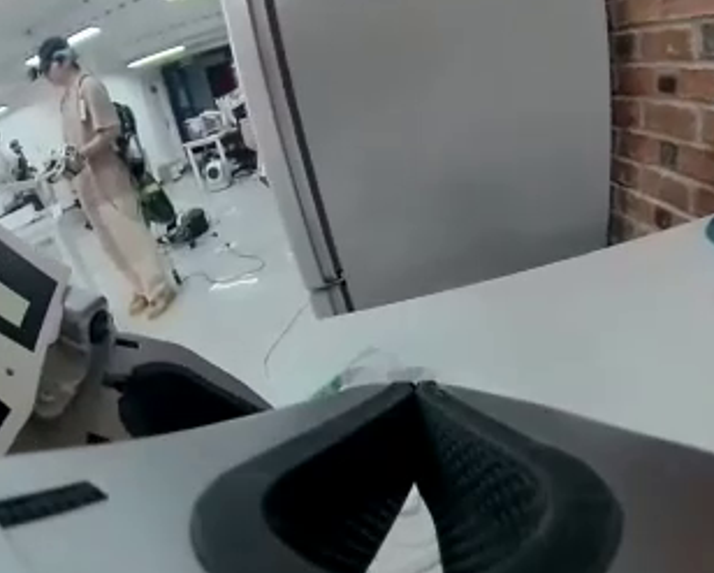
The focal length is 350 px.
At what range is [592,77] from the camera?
0.390 meters

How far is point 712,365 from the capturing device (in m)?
0.183

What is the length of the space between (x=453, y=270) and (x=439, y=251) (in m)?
0.044

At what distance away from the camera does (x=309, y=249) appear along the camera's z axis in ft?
1.672

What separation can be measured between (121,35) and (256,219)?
278.2cm

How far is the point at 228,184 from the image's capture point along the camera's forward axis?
4239mm

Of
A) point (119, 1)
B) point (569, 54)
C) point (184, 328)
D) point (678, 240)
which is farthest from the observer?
point (119, 1)

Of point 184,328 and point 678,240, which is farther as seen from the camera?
point 184,328

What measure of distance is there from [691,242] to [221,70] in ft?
14.110

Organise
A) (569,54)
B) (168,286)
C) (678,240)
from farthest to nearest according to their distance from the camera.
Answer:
(168,286) → (569,54) → (678,240)

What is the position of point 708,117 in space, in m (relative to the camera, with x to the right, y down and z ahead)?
(0.475, -0.211, 0.295)

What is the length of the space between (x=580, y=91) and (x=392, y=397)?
1.768ft

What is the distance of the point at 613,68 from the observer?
0.437 m

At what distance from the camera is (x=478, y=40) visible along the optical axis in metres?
0.369

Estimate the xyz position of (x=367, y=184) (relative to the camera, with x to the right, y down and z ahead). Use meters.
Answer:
(0.013, -0.141, 0.474)

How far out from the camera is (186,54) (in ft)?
10.652

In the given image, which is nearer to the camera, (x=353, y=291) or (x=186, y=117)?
(x=353, y=291)

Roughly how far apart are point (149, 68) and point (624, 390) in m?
4.729

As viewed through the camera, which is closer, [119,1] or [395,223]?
[395,223]

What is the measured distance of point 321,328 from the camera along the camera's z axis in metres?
0.366

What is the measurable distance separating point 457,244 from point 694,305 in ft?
1.126

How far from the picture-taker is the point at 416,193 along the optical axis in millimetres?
484

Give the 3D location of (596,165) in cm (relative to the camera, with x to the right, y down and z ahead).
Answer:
(39.3, -18.7, 46.7)
